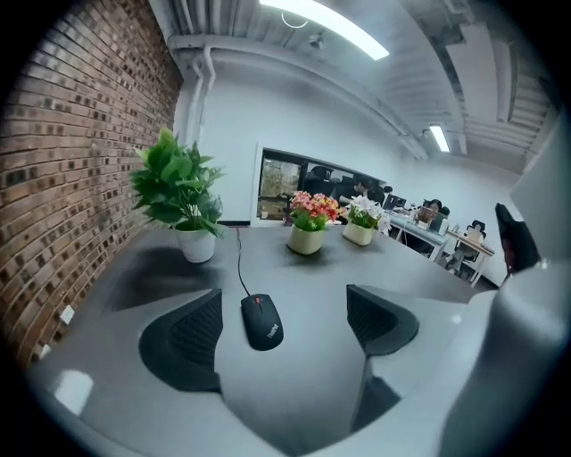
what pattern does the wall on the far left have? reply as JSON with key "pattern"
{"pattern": "brick"}
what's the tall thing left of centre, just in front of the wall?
It's a leafy green plant in a white pot.
Give me the range from the camera to the green plant near (177, 192). Say it as you would aloud.
twenty-two centimetres
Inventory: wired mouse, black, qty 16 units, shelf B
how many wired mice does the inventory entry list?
The entry lists 16 units.
Where along the depth axis is the black mouse near (262, 322), counting from the camera? Say it as you would aloud.
nineteen centimetres
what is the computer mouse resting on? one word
Table
Quick one: how much further out is the spot at pixel (271, 180) than the spot at pixel (323, 315)? Say it as you would aloud.
two hundred twenty centimetres
